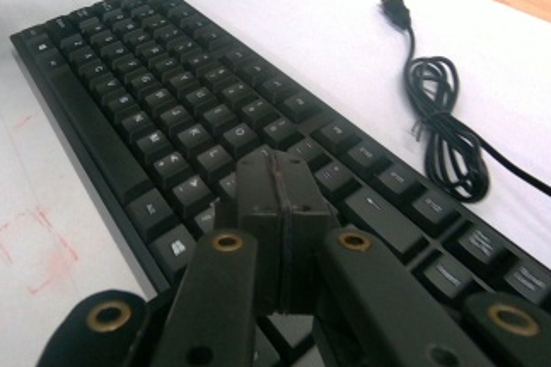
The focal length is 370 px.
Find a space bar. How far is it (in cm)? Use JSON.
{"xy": [123, 173], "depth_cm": 18.0}
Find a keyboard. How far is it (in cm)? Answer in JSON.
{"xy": [168, 99], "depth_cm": 21.1}
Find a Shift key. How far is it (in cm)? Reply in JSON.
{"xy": [369, 212], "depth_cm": 15.8}
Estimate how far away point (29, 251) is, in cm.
17.4
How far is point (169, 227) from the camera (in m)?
0.161
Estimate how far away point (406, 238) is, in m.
0.150
